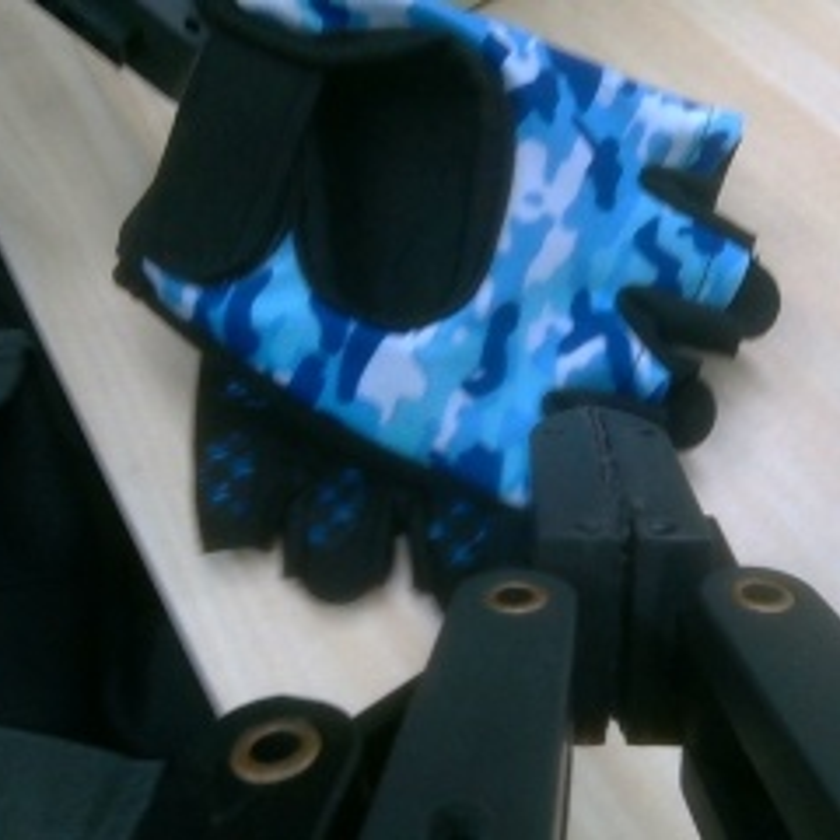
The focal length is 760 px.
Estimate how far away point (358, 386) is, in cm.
13.8
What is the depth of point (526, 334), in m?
0.141
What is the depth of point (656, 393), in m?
0.137
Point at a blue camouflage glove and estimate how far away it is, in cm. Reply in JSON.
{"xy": [432, 236], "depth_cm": 13.9}
